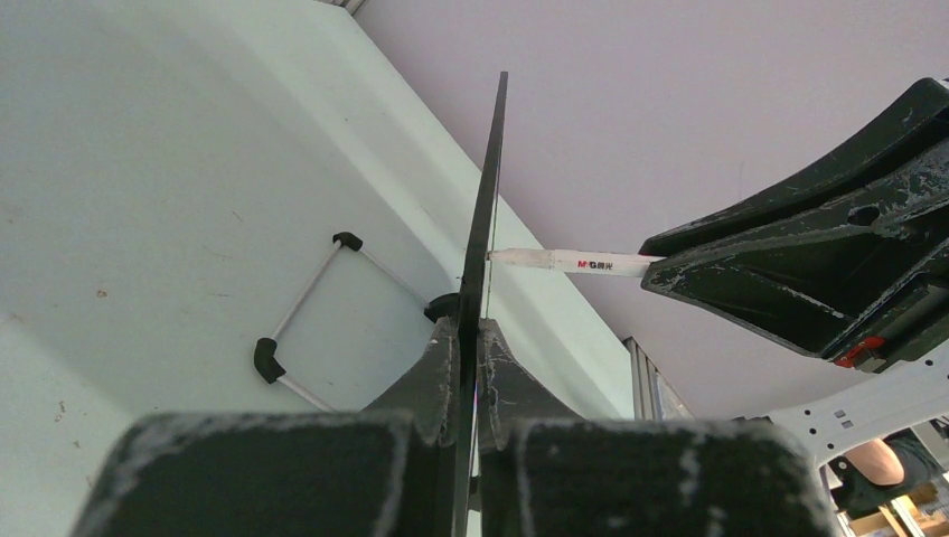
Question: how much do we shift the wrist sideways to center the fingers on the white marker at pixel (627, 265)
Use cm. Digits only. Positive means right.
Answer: 6.9

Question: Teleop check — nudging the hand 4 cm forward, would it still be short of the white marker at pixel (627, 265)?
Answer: yes

